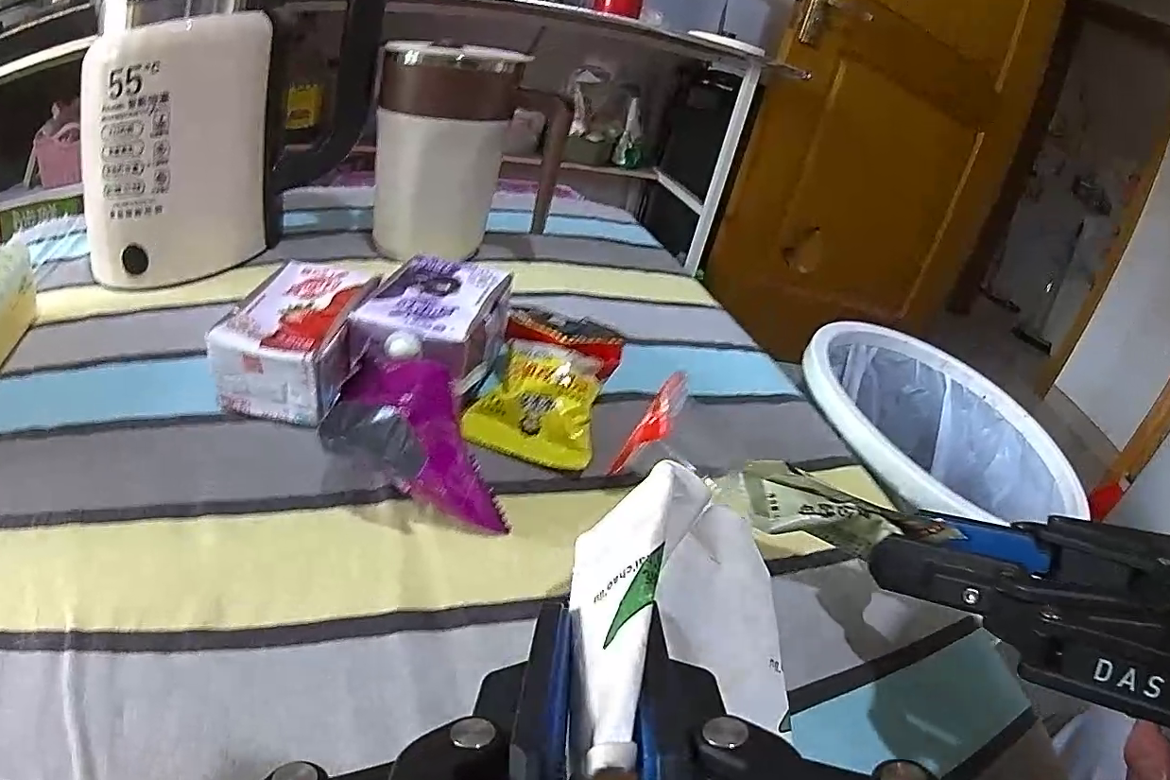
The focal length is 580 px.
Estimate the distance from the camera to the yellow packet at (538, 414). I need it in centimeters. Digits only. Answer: 22.6
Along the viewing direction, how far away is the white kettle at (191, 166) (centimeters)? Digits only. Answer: 23.1
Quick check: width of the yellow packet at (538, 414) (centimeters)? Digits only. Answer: 4.4
